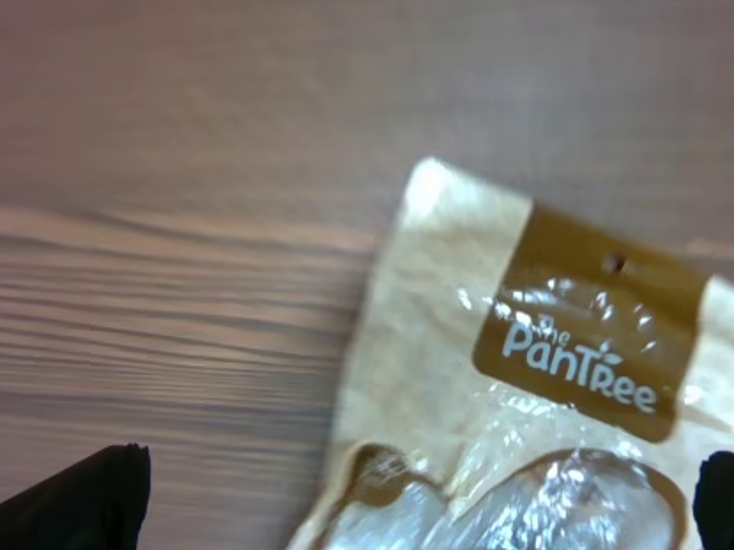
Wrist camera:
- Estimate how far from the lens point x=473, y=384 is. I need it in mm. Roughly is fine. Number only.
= 189
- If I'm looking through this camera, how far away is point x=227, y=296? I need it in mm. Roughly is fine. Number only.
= 225
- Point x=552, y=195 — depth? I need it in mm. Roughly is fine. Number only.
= 205
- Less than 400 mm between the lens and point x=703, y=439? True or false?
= true
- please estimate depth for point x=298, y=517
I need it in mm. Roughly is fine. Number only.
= 227
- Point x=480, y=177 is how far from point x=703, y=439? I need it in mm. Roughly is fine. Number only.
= 117
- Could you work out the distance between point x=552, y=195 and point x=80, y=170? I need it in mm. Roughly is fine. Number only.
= 179
